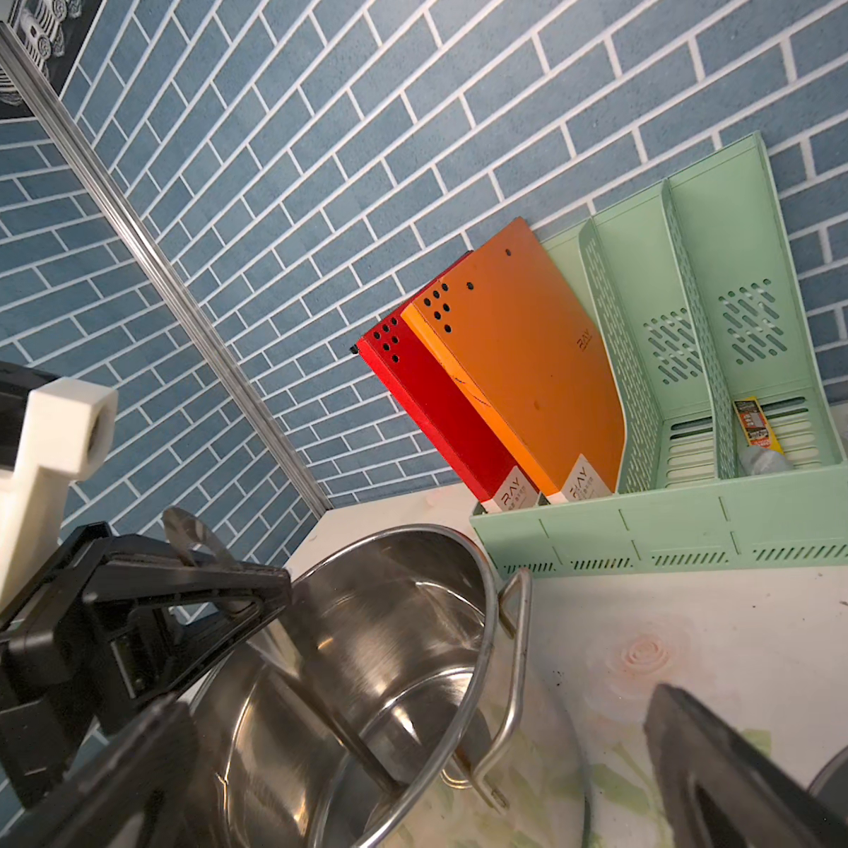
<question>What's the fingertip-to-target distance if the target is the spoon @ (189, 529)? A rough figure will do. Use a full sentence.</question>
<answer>The gap between the jaw tips and the spoon @ (189, 529) is about 164 millimetres.</answer>
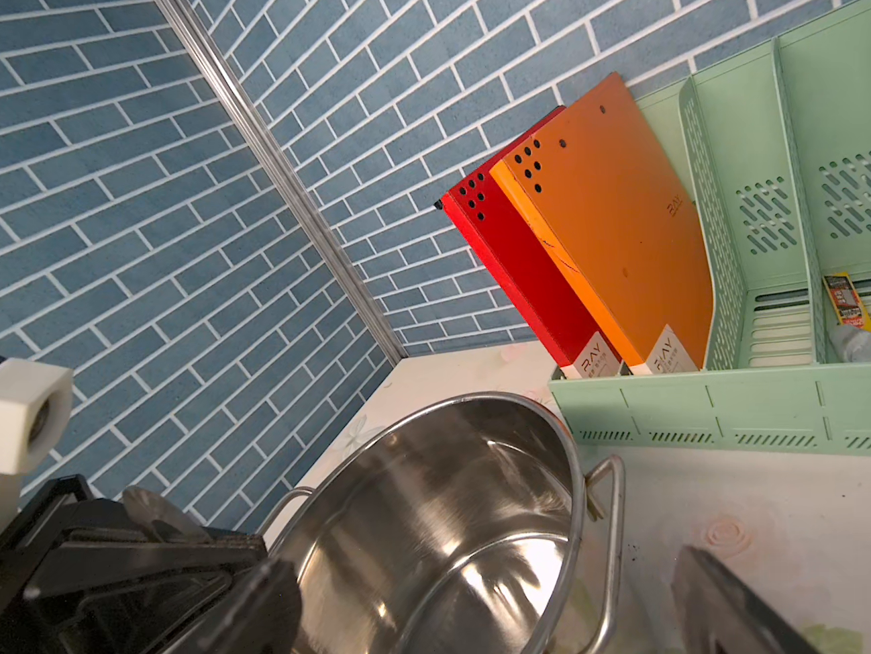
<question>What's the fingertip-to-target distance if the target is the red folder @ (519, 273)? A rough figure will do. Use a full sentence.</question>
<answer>The gap between the jaw tips and the red folder @ (519, 273) is about 361 millimetres.</answer>
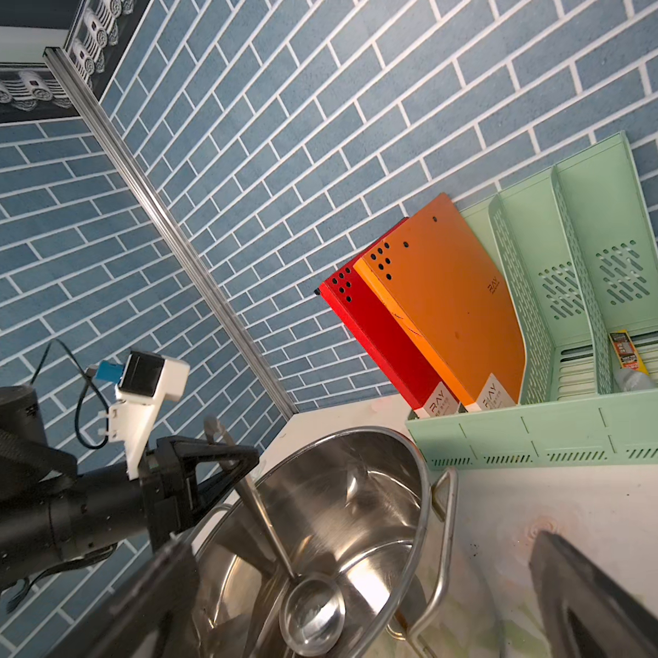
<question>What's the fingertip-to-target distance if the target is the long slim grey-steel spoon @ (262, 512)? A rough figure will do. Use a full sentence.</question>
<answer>The gap between the jaw tips and the long slim grey-steel spoon @ (262, 512) is about 325 millimetres.</answer>
